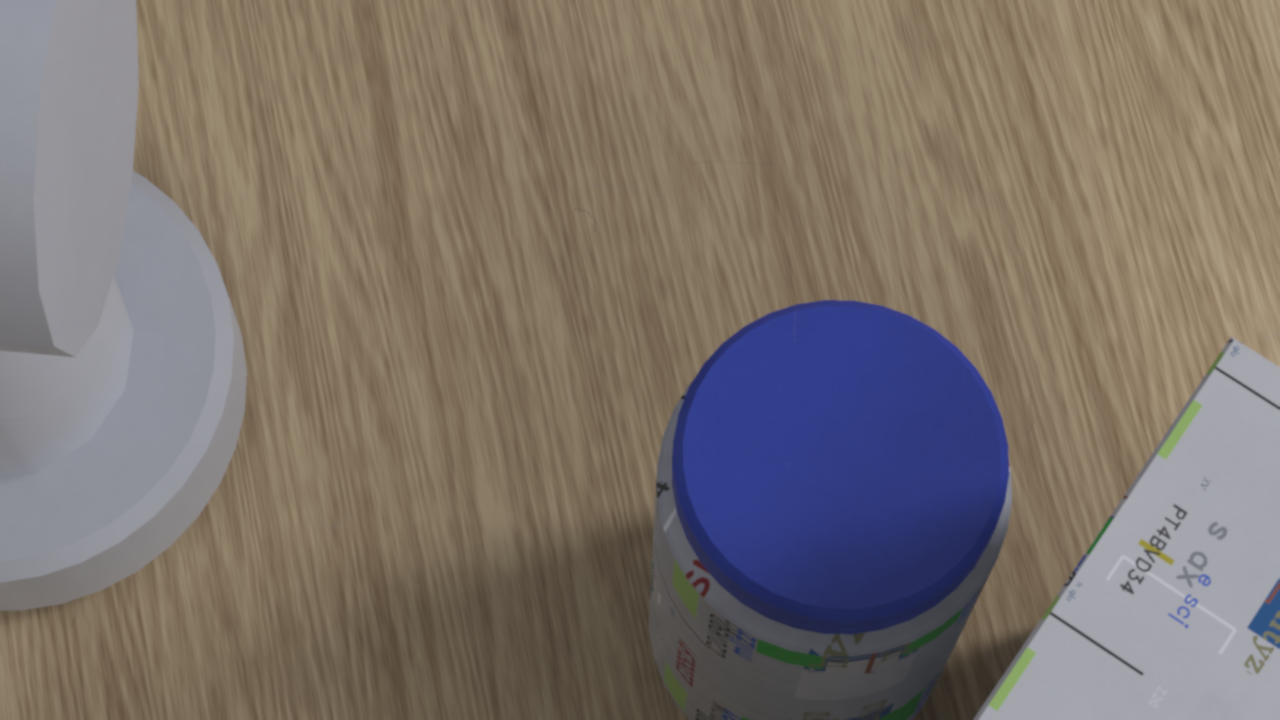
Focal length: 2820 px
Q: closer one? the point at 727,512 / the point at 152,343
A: I'd say the point at 727,512.
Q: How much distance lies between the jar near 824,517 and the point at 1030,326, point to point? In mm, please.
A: Just about 185 millimeters.
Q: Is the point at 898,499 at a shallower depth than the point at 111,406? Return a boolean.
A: true
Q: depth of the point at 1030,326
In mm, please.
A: I'd estimate 742 millimeters.
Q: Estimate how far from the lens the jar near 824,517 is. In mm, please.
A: The jar near 824,517 sits about 574 millimeters away.
